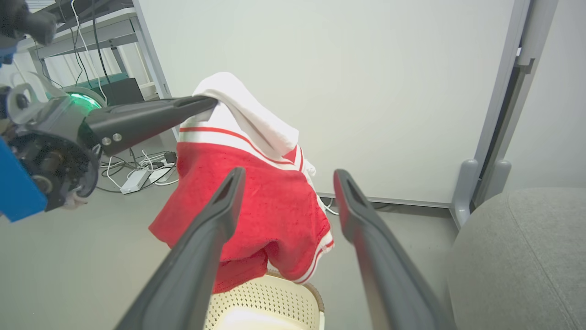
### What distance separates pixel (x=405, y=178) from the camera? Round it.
Depth: 0.70 m.

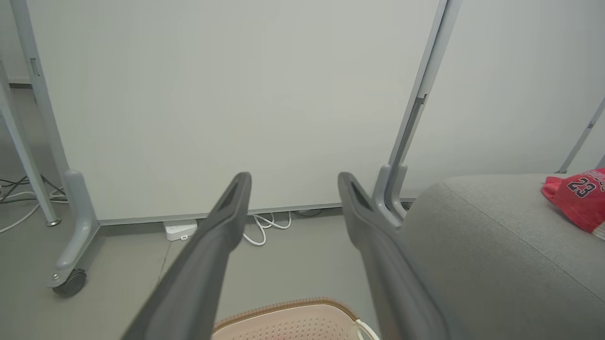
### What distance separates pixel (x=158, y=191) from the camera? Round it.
Depth: 0.66 m.

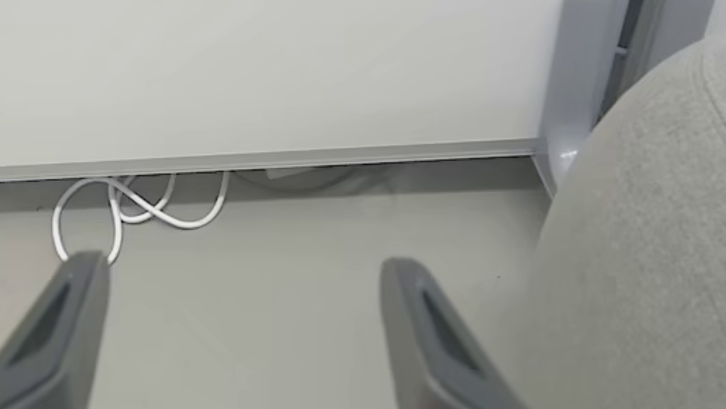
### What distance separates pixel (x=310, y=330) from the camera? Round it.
Depth: 0.63 m.

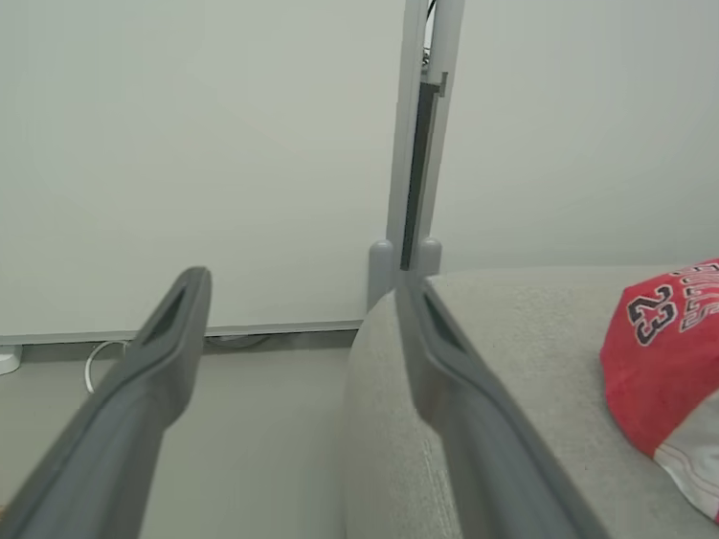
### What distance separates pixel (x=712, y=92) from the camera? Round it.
Depth: 0.71 m.

